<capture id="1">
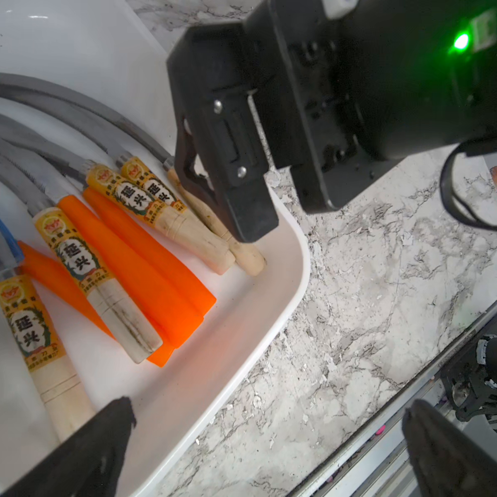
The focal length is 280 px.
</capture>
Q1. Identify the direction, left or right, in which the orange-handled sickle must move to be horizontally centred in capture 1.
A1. right

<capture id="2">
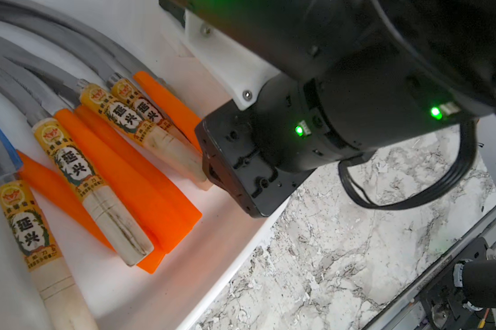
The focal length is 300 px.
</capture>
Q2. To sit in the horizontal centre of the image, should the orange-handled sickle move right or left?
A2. right

